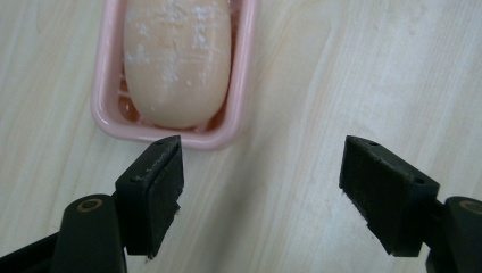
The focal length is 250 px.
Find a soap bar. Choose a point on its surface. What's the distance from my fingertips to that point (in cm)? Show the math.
Where the fingertips would meet: pixel (262, 153), depth ~ 11.4 cm
Soap bar: pixel (176, 30), depth ~ 12.3 cm
Ahead = object depth - fingertip depth = 12.3 - 11.4 = 0.9 cm
Right of the fingertips ~ -4.2 cm
Down from the fingertips ~ -6.1 cm
Total distance = sqrt(ahead**2 + right**2 + down**2) = sqrt(0.9**2 + (-4.2)**2 + (-6.1)**2) = 7.5 cm
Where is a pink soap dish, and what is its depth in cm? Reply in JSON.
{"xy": [117, 117], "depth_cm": 14.2}
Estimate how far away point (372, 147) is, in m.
0.086
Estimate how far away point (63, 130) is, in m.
0.171
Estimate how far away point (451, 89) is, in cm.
16.0
